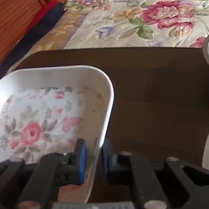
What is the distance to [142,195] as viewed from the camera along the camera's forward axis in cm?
6.4

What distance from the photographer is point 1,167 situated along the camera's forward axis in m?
0.079

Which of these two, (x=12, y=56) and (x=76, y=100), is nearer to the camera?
(x=76, y=100)

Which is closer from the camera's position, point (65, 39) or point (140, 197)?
point (140, 197)

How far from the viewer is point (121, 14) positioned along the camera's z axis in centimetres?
103.1

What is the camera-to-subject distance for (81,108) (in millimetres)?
170

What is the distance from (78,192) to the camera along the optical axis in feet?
0.433

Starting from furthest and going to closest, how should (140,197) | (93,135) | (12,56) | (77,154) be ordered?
(12,56), (93,135), (77,154), (140,197)

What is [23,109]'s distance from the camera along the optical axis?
187 millimetres

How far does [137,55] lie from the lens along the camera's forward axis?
13.63 inches

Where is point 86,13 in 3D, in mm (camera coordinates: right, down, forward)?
(-92, -495, 1100)

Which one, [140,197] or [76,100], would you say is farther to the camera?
[76,100]

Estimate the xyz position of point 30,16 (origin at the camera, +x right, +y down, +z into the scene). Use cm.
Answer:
(-41.2, -49.4, 109.1)

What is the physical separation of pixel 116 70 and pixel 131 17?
2.441 feet

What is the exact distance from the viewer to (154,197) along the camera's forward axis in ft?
0.207

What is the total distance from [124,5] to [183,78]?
3.164 ft

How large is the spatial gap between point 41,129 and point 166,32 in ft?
2.568

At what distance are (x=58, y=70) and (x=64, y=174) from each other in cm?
11.2

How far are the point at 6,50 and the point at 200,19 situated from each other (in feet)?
3.042

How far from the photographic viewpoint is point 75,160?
0.321 feet

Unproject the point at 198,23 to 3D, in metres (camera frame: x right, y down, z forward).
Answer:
(0.398, -0.335, 0.799)

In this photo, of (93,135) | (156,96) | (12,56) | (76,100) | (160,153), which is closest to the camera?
(93,135)

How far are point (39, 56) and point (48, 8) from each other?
833mm
